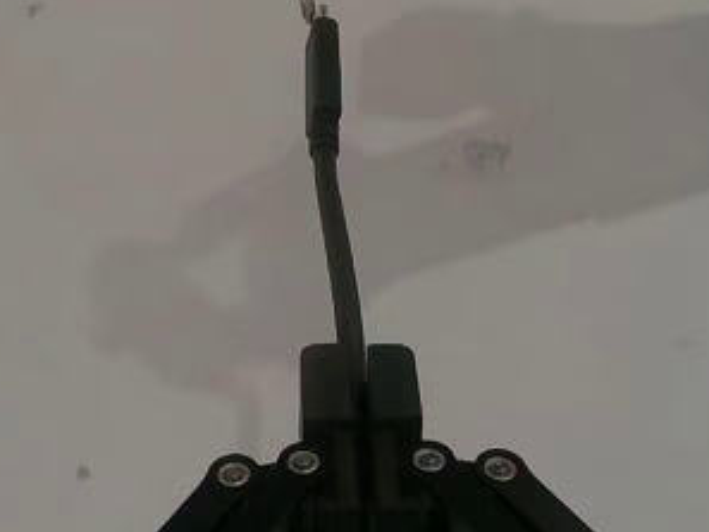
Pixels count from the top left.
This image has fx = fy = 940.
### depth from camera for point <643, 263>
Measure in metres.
Point <643, 263> sits about 0.309 m away.

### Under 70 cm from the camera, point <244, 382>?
yes

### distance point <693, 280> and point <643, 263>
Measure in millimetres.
It comes to 16 mm.

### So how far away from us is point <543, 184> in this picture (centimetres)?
Around 33.8 cm.

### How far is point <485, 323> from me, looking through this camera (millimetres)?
307 mm.

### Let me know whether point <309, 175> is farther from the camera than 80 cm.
no

